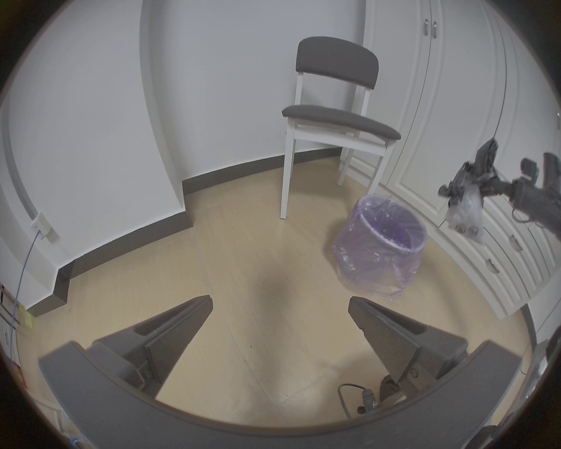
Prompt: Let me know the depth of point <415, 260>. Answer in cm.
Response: Looks like 30.2 cm.

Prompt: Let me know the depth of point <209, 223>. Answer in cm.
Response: Looks like 63.5 cm.

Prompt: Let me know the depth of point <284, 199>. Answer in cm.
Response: Looks like 59.4 cm.

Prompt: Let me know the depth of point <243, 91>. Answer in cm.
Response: Looks like 59.0 cm.

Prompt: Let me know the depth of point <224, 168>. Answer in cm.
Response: Looks like 81.6 cm.

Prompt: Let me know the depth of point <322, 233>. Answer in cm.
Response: Looks like 63.0 cm.

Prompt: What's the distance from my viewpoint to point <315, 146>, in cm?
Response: Maybe 107.0 cm.

